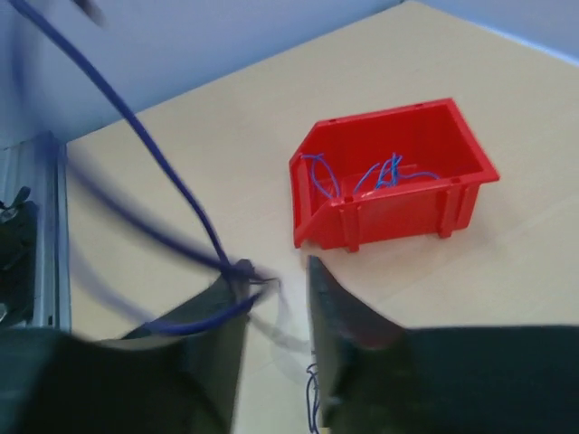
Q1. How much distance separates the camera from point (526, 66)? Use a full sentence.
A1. The estimated depth of point (526, 66) from the camera is 49.6 centimetres.

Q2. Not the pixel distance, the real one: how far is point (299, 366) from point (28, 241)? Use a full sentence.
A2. The straight-line distance between point (299, 366) and point (28, 241) is 37.4 centimetres.

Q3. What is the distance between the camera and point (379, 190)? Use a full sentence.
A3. The camera is separated from point (379, 190) by 30.1 centimetres.

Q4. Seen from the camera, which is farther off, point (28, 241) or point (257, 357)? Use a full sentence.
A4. Checking point (28, 241) against point (257, 357), the farther from the camera turns out to be point (28, 241).

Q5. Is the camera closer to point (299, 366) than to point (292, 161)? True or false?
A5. True.

